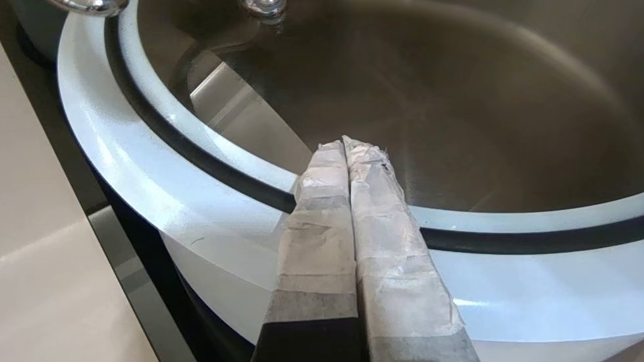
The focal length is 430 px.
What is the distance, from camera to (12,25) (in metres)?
0.37

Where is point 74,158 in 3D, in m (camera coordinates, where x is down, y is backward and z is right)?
(-0.014, -0.273, -0.163)

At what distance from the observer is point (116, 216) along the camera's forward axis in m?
0.25

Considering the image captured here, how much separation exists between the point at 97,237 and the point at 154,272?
42mm

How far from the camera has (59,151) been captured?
27.6 centimetres

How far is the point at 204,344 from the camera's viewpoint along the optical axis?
0.21 metres

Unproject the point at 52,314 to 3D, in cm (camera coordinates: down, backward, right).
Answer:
(6.8, -21.1, -13.7)

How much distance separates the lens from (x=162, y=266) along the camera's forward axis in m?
0.23

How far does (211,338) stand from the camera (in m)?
0.21

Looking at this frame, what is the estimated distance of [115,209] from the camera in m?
0.26

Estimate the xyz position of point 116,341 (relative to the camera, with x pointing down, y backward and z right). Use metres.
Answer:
(0.078, -0.204, -0.101)

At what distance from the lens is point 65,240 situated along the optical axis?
0.777 ft

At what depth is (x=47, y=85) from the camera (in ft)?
1.04
